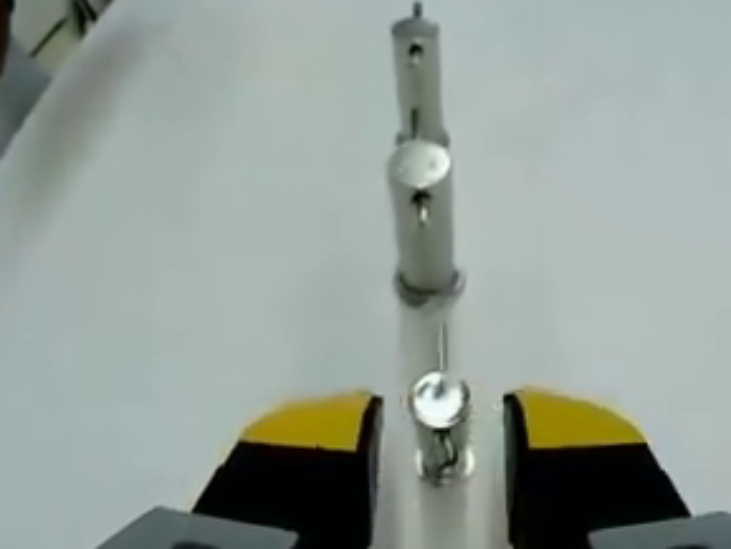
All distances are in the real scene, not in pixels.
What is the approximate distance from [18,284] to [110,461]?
0.110 meters

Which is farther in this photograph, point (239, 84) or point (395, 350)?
point (239, 84)

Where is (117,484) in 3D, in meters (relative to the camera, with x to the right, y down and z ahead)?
(-0.090, 0.080, 0.170)

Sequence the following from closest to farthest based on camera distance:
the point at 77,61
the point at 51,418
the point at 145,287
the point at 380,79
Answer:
the point at 51,418 → the point at 145,287 → the point at 380,79 → the point at 77,61

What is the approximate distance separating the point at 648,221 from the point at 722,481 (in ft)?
0.377

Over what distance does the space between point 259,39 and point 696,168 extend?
0.907ft

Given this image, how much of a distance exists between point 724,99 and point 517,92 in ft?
0.407

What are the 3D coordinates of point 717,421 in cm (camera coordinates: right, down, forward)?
(11.8, 5.8, 15.3)

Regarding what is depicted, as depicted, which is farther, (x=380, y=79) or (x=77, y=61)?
(x=77, y=61)

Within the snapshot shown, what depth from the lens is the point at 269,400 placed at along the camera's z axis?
0.185 m

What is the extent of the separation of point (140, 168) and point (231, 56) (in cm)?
10.4

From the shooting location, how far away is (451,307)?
0.648 ft

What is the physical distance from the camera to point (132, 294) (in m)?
0.218

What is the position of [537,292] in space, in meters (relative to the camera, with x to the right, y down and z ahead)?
(0.064, 0.008, 0.195)

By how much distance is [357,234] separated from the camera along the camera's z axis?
0.222 metres

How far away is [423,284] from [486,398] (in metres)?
0.047

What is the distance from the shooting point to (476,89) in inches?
10.52

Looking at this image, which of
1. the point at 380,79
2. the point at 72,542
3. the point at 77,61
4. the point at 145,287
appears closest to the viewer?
the point at 72,542

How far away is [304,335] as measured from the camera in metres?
0.199

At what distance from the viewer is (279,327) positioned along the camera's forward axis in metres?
0.202

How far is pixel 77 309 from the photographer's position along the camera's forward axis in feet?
0.708

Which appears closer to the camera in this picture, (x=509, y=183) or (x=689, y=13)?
(x=509, y=183)

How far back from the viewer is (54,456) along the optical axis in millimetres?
177
